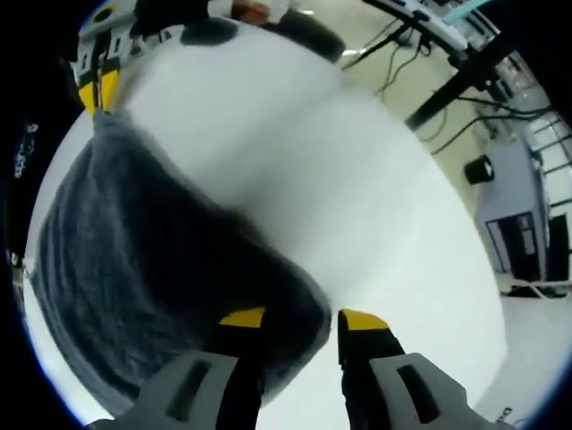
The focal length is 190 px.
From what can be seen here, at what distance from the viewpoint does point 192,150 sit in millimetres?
140

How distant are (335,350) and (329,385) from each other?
0.135ft

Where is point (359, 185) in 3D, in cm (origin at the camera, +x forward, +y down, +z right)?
(15.2, -2.6, 6.2)

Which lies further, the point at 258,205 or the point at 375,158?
the point at 375,158

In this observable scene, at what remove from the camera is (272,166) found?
145mm

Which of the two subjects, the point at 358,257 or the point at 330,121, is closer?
the point at 358,257

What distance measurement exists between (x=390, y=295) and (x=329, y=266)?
0.066 metres

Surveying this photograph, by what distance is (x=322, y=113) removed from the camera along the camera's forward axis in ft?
0.531

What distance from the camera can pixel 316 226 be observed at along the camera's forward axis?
0.141m

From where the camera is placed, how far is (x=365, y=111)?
0.171 meters

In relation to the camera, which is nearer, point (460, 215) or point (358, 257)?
point (358, 257)

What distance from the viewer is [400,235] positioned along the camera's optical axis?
14.9 cm

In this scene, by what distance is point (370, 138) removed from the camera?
164 millimetres

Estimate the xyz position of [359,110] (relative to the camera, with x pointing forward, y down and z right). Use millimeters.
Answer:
(170, -111, 76)

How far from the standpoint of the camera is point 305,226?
140 millimetres

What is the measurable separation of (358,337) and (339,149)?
0.143 m

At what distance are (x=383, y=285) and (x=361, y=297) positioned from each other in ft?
0.075

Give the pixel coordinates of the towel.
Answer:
(151, 269)
